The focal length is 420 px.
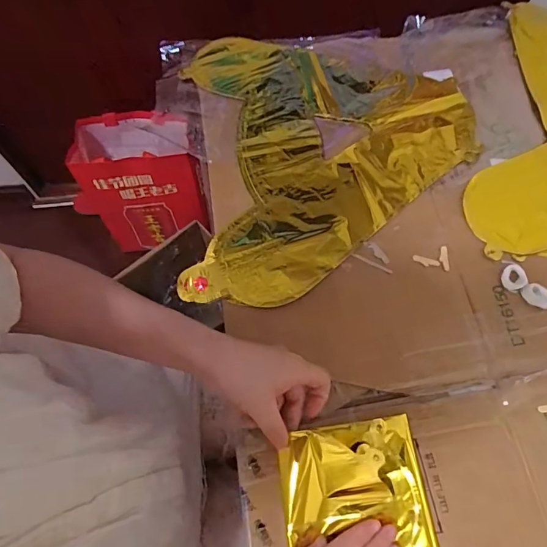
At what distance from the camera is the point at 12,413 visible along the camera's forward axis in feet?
0.809

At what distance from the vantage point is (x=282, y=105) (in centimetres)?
54.3

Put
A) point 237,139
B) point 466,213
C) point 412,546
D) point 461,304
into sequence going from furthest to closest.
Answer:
point 237,139 → point 466,213 → point 461,304 → point 412,546

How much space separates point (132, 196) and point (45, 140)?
386 millimetres

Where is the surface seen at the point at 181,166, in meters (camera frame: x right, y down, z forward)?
(-0.220, -0.256, 1.013)

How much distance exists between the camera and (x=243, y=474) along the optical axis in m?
0.380

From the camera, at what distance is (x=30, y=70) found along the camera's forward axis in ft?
3.441

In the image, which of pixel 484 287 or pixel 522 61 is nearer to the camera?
pixel 484 287

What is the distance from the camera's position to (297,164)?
505 millimetres

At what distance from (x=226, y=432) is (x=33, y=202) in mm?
1243

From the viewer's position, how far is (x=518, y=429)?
38.5 centimetres

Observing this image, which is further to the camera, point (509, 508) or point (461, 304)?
point (461, 304)

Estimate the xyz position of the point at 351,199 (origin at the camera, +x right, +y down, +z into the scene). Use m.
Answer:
(0.089, -0.084, 0.483)

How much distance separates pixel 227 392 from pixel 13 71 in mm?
1096

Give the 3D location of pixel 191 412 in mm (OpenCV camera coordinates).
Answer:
(-100, 169, 516)

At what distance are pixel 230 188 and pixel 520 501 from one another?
0.413 metres

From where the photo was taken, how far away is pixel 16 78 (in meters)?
1.059

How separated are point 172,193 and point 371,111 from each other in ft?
2.213

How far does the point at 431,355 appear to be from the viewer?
41.3 cm

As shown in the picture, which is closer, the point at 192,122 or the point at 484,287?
the point at 484,287

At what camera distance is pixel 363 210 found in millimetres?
475

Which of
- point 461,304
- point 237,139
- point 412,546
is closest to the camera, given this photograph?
point 412,546

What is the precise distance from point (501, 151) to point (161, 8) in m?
0.793
